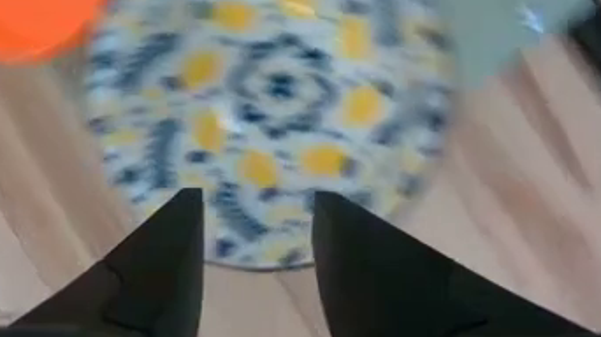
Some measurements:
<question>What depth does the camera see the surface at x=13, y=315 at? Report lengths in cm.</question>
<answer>42 cm.</answer>
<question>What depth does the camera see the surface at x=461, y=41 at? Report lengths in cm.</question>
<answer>26 cm.</answer>
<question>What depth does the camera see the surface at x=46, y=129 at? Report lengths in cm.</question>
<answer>41 cm.</answer>
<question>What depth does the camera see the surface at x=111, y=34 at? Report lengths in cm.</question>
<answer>19 cm.</answer>
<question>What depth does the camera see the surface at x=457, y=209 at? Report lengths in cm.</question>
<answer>40 cm.</answer>
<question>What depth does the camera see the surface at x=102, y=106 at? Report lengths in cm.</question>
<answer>19 cm.</answer>
